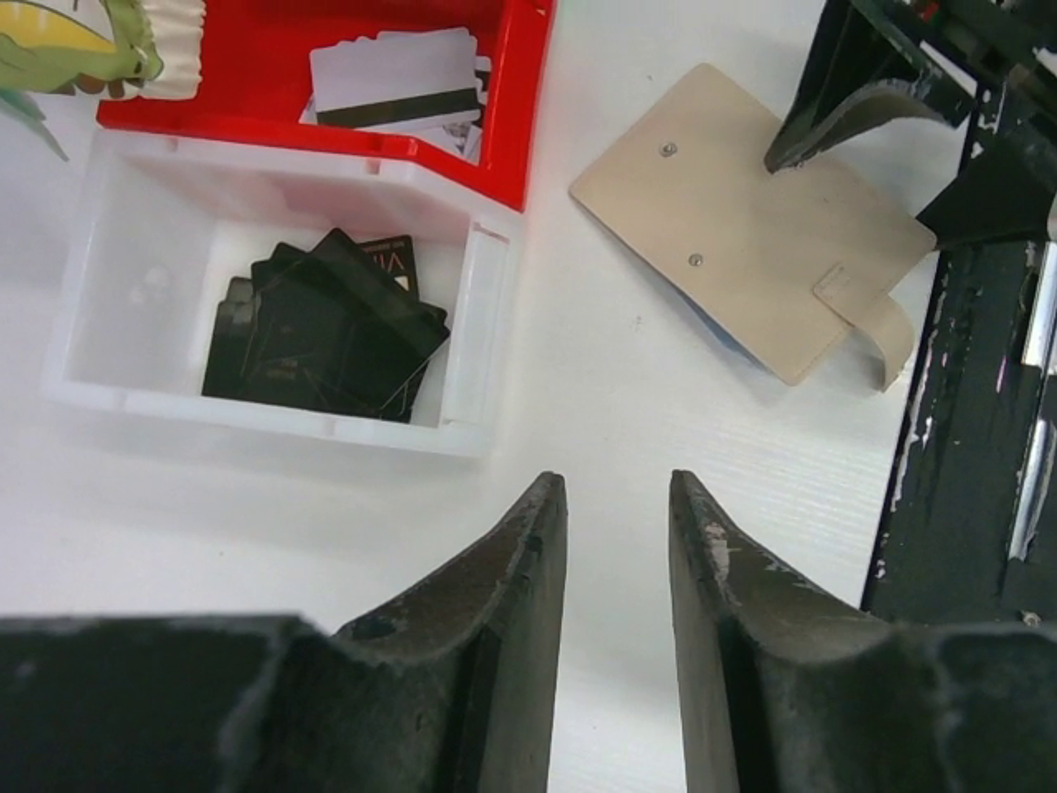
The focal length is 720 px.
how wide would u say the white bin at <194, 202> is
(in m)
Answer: Roughly 0.120 m
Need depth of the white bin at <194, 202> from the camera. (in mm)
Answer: Roughly 353 mm
